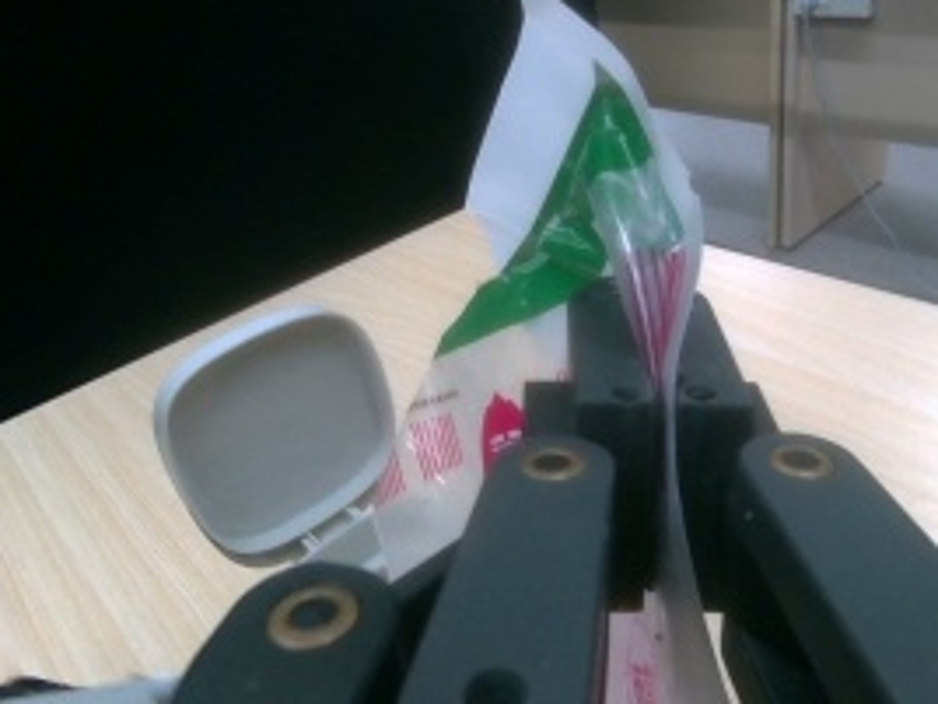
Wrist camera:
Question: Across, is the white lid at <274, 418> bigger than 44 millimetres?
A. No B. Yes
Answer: B.

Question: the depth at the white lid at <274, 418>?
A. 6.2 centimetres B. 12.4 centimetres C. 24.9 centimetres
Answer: C.

